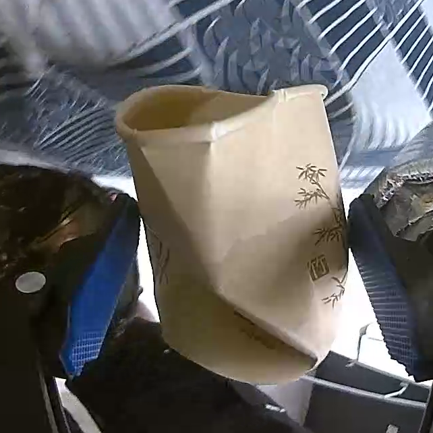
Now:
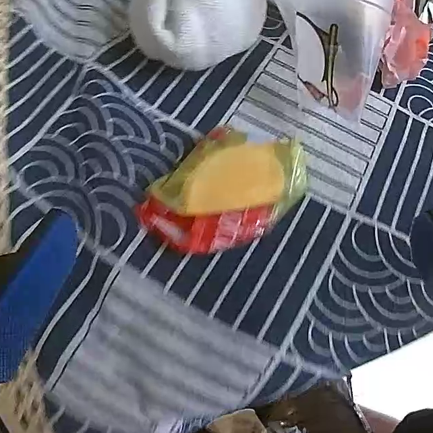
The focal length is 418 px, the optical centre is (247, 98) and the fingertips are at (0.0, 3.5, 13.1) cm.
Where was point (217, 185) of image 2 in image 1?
out of view
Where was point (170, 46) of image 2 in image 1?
out of view
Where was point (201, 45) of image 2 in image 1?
out of view
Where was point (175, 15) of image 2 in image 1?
out of view
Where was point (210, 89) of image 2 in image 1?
out of view
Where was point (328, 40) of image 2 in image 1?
out of view
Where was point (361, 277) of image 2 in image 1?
[265, 17]
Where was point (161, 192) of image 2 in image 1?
out of view
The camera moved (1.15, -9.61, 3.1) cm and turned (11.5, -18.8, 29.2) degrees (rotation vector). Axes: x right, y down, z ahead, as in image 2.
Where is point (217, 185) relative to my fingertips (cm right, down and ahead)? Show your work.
Same point in image 1: out of view, so can't triangulate
Estimated depth ≈ 16.6 cm
Right of the camera = (x − centre x) × depth / focal length = (217 − 247) × 16.6 / 418 = -1.2 cm
Down from the camera = (y − centre y) × depth / focal length = (185 − 98) × 16.6 / 418 = 3.5 cm
Offset = (right, down, depth) − fingertips = (-1.2, 3.5, 16.6) − (0.0, 3.5, 13.1) = (-1.2, 0.0, 3.5) cm
Would the fingertips close on that exact spot? no
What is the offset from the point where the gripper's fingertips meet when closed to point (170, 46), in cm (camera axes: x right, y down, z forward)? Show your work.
Same point in image 1: out of view, so can't triangulate
Estimated depth ≈ 18.3 cm
Right of the camera = (x − centre x) × depth / focal length = (170 − 247) × 18.3 / 418 = -3.4 cm
Down from the camera = (y − centre y) × depth / focal length = (46 − 98) × 18.3 / 418 = -2.3 cm
Offset = (right, down, depth) − fingertips = (-3.4, -2.3, 18.3) − (0.0, 3.5, 13.1) = (-3.4, -5.8, 5.2) cm
Would the fingertips close on that exact spot? no
